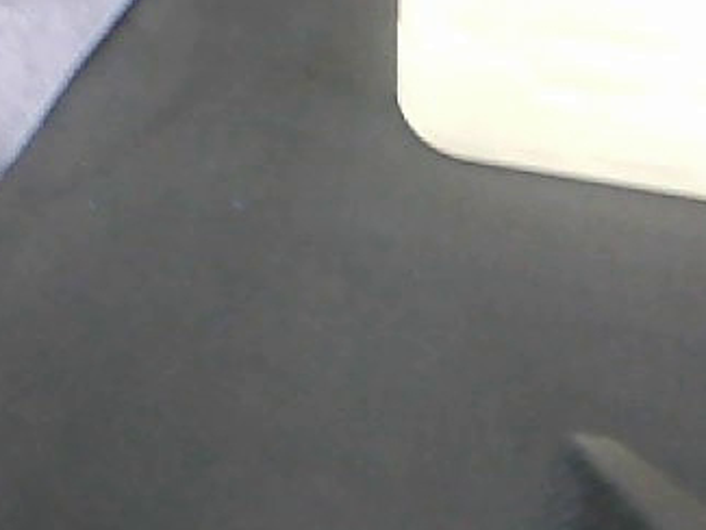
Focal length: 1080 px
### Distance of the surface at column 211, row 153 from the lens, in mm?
Estimated at 430 mm.

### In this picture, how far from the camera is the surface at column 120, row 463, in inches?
14.3 in, roughly.

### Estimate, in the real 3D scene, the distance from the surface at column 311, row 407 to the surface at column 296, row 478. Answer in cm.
approx 2.6 cm

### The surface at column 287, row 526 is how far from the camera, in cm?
35.5 cm.

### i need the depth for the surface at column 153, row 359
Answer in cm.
It's 38.2 cm away.

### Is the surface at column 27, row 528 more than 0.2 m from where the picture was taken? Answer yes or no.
Yes.

